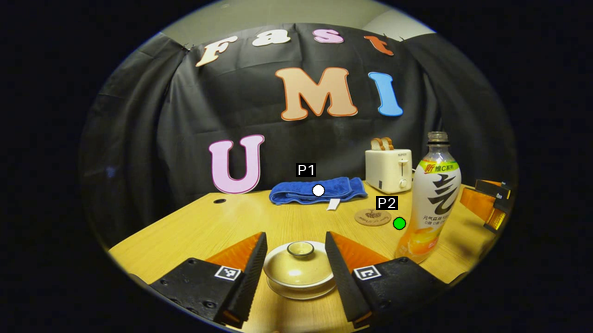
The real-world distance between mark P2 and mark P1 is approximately 0.309m.
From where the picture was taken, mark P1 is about 0.513m away.
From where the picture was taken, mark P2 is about 0.249m away.
